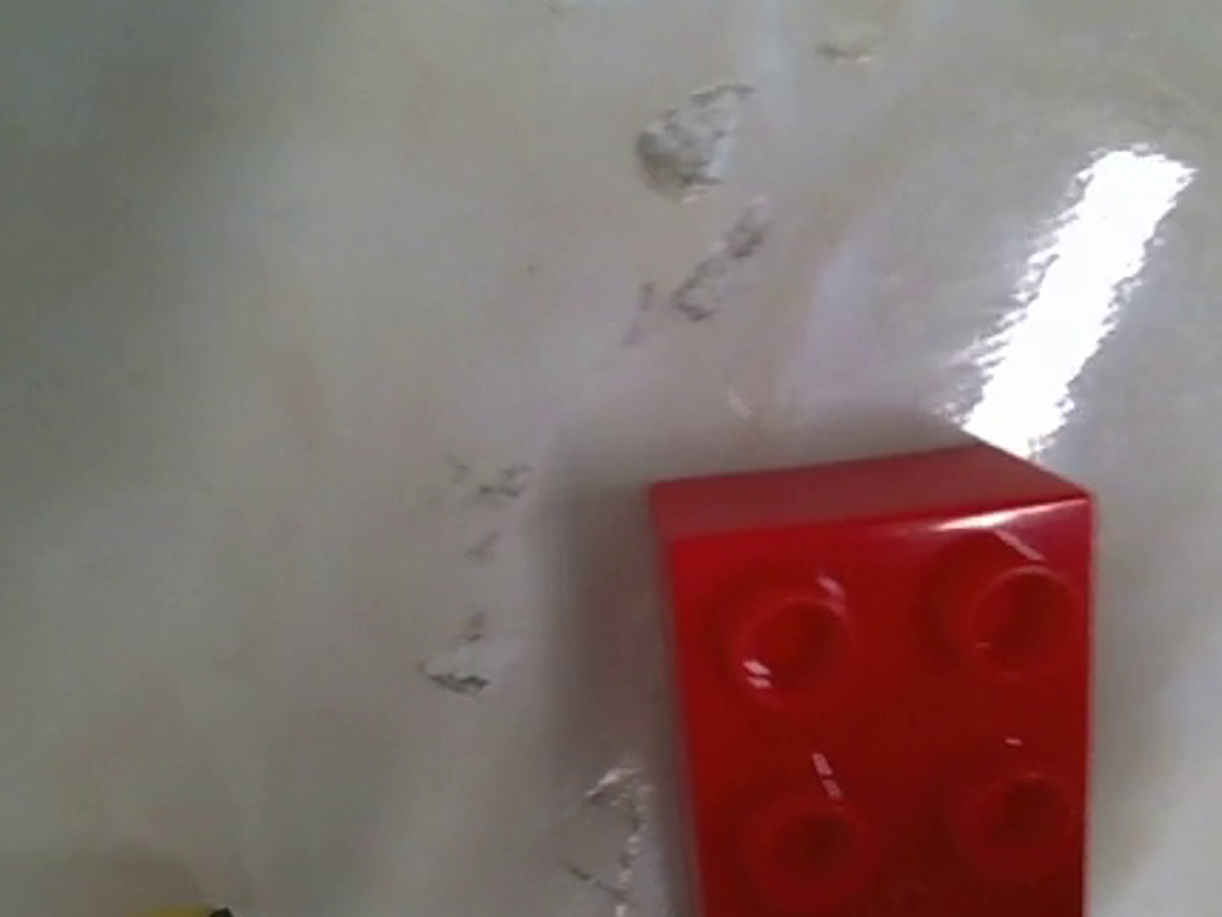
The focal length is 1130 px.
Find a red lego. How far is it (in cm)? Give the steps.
Pixel: (880, 615)
Edge pixels: (691, 861), (1083, 824)
Span in the image = sqrt((1083 - 691)^2 + (861 - 824)^2) = 394 px
Actual span ≈ 3.1 cm
Distance from the camera = focal length * actual span / span in the image = 1130 * 3.1 / 394 = 8.9 cm
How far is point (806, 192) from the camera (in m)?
0.091
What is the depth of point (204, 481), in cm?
9.1
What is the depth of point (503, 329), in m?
0.091
